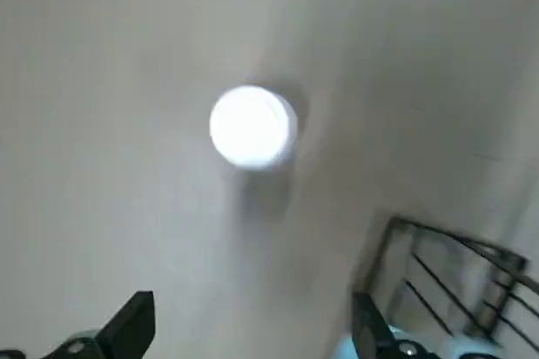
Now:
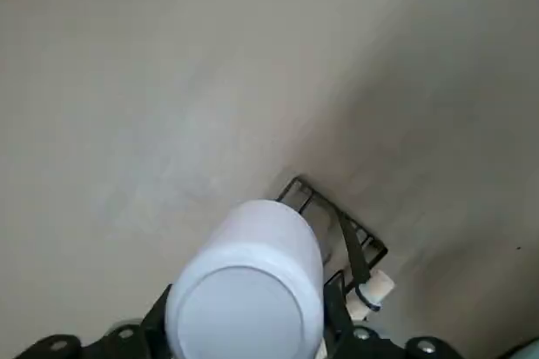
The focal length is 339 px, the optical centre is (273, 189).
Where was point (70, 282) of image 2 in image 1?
out of view
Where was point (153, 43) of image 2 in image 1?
[191, 132]
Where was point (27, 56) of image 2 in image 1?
[66, 193]
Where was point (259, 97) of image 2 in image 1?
[323, 147]
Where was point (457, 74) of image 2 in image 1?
[529, 43]
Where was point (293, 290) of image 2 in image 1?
moved
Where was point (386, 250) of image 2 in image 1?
[524, 260]
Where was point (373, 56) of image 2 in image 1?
[430, 60]
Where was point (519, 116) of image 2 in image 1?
out of view
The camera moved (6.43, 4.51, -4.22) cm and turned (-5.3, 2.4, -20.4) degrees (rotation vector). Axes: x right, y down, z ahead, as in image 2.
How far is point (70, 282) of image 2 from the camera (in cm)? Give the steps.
Match in image 1: out of view, so can't triangulate
Depth by eye ≈ 42.0 cm
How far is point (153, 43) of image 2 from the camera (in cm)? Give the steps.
Match in image 1: (191, 132)
Lens distortion: small
Without the rotation = (191, 132) rotated by (5.3, -2.4, 20.4) degrees = (206, 70)
Disparity in x = 206 − 153 = 53 px
Pixels from centre = 206 − 273 = -67 px
Depth = (focal length × move right − pixels from centre × move ahead) ÷ disparity = (339 × 6.43 − (-67) × (-4.22)) ÷ 53 = (2179.77 − 282.74) ÷ 53 = 1897.03 ÷ 53 = 35.8 cm
